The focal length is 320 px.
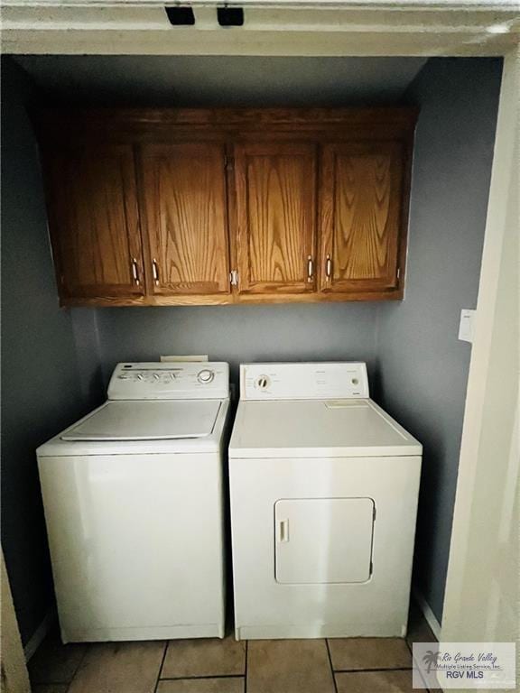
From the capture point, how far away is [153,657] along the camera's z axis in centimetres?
136

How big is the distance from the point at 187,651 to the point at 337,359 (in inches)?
62.8

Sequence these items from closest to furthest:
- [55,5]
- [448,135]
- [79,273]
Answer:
[55,5] < [448,135] < [79,273]

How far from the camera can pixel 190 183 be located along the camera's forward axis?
154cm

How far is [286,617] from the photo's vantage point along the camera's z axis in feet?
4.51

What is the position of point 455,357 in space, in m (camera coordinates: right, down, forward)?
(0.78, 0.04, 1.29)

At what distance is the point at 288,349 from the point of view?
2023 millimetres

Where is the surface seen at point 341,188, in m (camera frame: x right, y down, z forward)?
(0.40, -0.77, 1.56)

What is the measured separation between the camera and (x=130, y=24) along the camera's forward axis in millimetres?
698

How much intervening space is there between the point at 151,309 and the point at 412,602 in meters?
2.06

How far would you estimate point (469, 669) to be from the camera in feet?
3.36

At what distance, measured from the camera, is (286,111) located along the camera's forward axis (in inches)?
57.4

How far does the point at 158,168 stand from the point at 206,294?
627 mm

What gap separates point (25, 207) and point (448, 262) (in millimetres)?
1823

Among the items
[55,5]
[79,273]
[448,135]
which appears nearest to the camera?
[55,5]

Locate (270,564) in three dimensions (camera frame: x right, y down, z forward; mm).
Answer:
(43, 901, 1333)

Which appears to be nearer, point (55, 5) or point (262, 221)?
point (55, 5)

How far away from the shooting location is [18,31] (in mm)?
692

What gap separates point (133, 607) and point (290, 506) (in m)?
0.81

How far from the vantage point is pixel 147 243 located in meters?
1.60

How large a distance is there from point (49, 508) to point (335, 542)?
1.16m

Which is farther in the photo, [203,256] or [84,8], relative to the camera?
[203,256]

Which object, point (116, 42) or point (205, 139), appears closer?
point (116, 42)
